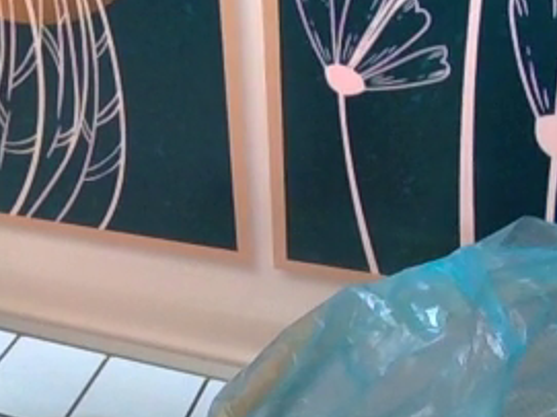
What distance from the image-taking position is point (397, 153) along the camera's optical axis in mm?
600

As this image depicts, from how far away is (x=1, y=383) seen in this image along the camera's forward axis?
72.1 cm

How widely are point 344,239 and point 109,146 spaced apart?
0.683 ft

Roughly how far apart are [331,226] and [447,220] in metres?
0.09

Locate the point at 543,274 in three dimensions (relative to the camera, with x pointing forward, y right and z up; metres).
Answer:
(0.371, 0.114, -0.029)

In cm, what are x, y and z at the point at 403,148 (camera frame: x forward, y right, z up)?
(59.8, 8.8, 4.3)

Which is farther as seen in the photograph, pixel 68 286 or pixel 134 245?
pixel 68 286

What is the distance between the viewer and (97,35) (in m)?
0.62

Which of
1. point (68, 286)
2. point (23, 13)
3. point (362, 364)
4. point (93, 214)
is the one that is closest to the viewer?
point (362, 364)

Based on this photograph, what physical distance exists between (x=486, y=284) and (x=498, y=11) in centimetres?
22.9

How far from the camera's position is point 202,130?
0.64 m

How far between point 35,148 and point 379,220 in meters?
0.30

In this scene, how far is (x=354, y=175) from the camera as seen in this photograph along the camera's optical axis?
621 mm

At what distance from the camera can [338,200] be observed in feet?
2.09

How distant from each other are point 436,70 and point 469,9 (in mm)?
46

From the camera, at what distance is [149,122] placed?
2.131 ft

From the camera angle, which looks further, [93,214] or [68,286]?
[68,286]

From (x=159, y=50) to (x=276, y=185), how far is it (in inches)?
5.49

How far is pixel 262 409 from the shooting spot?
281mm

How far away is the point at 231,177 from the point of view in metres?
0.66

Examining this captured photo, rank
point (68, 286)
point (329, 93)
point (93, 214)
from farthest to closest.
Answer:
point (68, 286)
point (93, 214)
point (329, 93)

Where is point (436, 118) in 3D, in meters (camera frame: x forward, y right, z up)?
(0.577, 0.107, 0.062)
